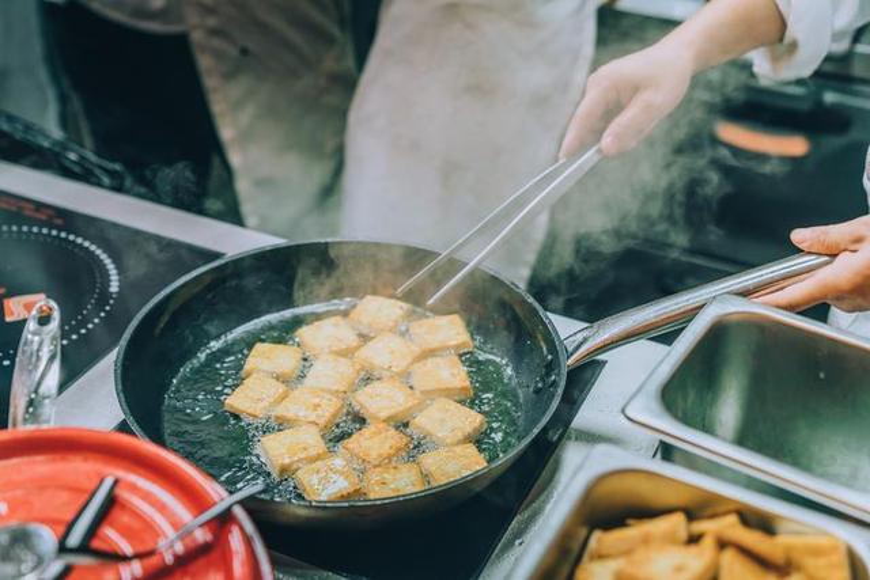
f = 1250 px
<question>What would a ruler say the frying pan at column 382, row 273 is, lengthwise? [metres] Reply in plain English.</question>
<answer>Maybe 0.512 metres.</answer>
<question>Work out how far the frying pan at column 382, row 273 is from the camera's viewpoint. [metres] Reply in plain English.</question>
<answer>Its depth is about 0.977 metres.</answer>
